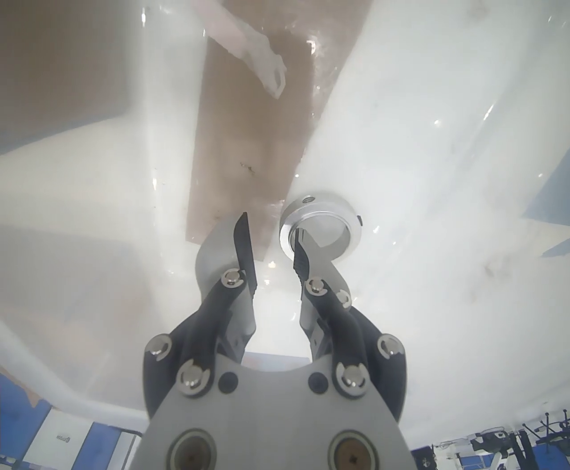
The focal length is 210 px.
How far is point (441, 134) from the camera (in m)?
0.10
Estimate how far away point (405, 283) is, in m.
0.16
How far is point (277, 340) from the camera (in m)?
0.23
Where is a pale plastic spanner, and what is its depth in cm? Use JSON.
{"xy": [258, 45], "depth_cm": 8.9}
